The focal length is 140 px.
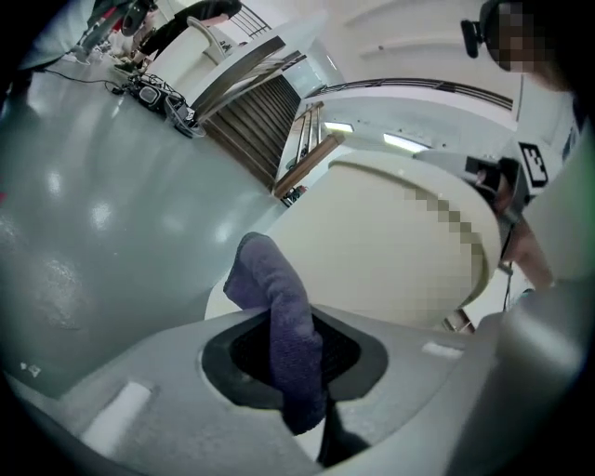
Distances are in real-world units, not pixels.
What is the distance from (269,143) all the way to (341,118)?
2674 mm

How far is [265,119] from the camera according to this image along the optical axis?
2028mm

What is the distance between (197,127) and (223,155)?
1.209ft

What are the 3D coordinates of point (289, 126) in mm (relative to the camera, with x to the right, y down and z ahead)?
(-144, -2466, 2709)

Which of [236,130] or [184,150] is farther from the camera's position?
[236,130]

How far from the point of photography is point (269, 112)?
216.6 cm

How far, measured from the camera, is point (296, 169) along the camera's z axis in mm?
1782

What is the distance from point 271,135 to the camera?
2105mm

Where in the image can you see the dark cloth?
[280,317]

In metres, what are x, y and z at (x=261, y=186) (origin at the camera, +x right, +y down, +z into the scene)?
(-0.422, -0.610, 1.652)

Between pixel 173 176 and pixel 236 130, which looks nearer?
pixel 173 176

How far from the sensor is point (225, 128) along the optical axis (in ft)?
4.42

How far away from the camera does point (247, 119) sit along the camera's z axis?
1676 mm

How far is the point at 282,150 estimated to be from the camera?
2.28m

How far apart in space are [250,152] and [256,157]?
107mm

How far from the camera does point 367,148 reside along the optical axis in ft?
9.52

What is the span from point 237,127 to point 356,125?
303.4cm

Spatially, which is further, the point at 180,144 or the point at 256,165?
the point at 256,165
